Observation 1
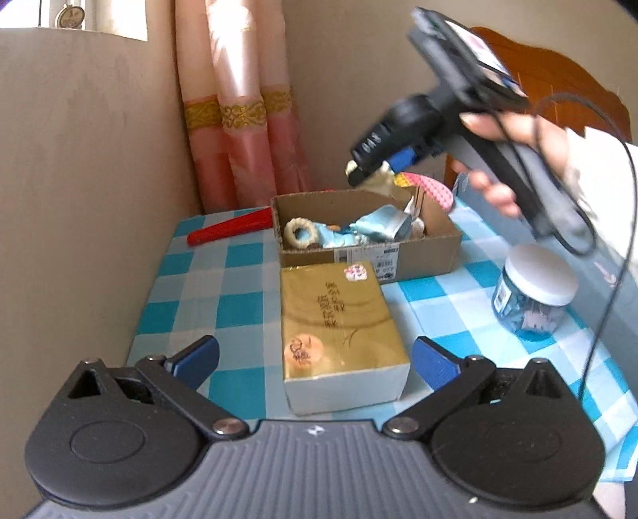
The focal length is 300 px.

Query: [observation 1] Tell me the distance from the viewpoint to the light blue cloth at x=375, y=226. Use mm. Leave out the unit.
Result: 326
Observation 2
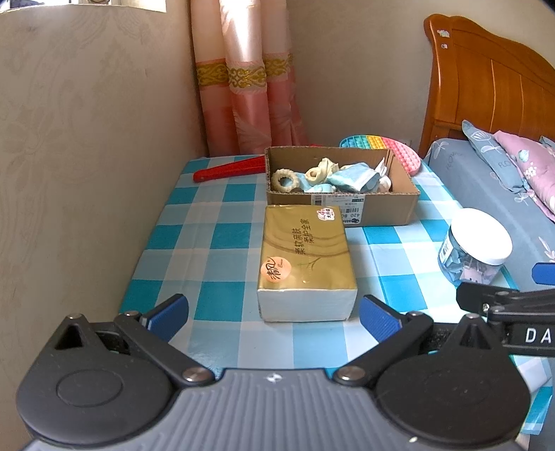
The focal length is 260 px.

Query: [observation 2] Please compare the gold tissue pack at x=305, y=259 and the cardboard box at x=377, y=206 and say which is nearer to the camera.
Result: gold tissue pack
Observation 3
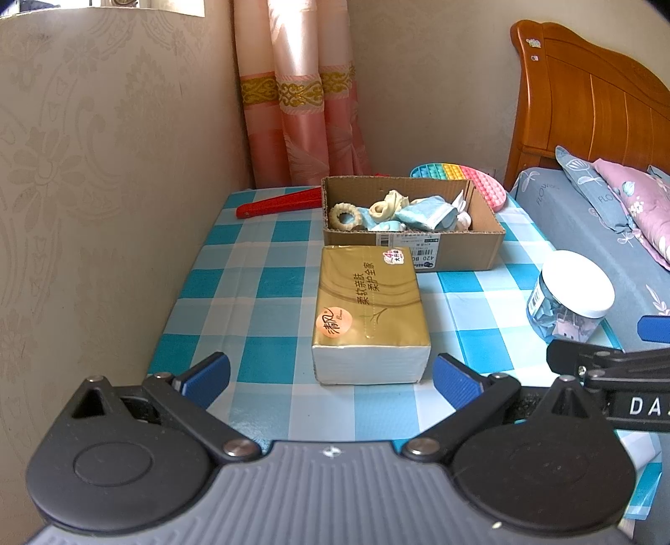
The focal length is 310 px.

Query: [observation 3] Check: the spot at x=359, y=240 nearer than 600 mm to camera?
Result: yes
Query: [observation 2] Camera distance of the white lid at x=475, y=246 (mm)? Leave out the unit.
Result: 246
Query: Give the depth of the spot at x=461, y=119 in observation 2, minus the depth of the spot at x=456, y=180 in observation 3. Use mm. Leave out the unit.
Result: 489
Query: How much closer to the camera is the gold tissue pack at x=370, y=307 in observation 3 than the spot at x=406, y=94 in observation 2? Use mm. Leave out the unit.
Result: 787
